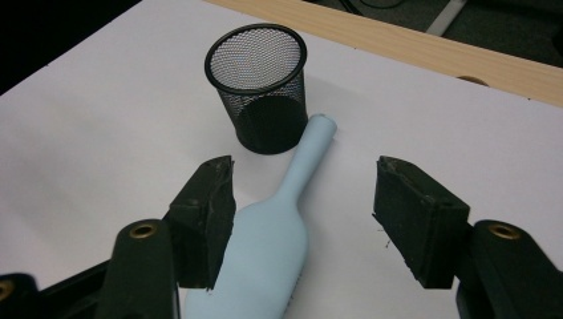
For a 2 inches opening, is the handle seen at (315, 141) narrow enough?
Yep.
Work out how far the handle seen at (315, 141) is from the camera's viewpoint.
About 284 millimetres.
